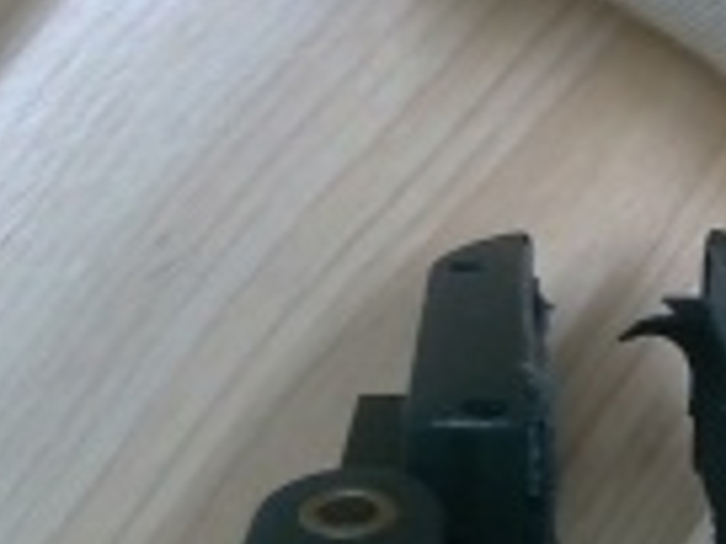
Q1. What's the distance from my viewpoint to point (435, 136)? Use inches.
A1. The camera is 5 inches from point (435, 136).

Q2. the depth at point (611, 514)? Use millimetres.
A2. The depth is 109 millimetres.

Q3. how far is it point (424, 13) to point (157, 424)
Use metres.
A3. They're about 0.05 metres apart.

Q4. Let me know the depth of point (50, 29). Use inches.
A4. Its depth is about 5 inches.

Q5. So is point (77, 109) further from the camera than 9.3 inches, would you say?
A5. no

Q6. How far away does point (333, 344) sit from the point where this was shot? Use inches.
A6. 4 inches or so.

